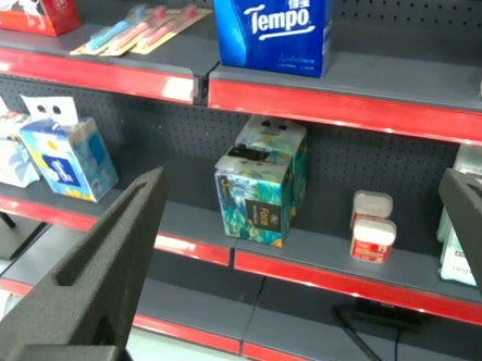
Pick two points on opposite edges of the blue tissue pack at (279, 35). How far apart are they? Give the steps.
True size ≈ 15.8 cm
Opposite edges: (218, 35), (330, 35)
Apparent size = 330 - 218 = 112 px
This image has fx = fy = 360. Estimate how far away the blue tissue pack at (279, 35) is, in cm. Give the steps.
Distance from the camera = focal length * true size / apparent size = 360 * 15.8 / 112 = 50.8 cm
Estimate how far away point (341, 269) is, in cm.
72.2
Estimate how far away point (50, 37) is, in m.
0.601
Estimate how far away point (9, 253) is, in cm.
124.5
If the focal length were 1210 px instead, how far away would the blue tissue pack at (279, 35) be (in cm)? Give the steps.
Distance from the camera = focal length * true size / apparent size = 1210 * 15.8 / 112 = 170.7 cm
